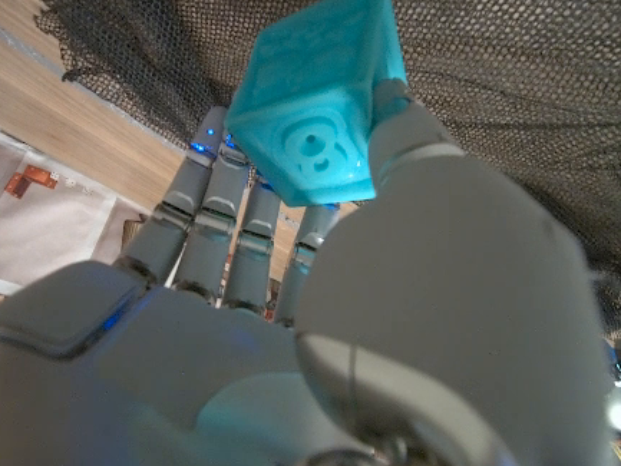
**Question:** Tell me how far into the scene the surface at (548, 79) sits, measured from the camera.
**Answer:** 209mm

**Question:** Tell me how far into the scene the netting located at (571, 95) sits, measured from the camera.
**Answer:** 214mm

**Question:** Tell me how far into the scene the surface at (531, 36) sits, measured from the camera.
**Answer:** 191mm

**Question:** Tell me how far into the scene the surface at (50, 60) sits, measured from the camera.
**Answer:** 282mm

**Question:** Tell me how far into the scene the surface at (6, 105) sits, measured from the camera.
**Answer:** 366mm

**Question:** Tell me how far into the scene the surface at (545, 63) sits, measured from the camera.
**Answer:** 202mm

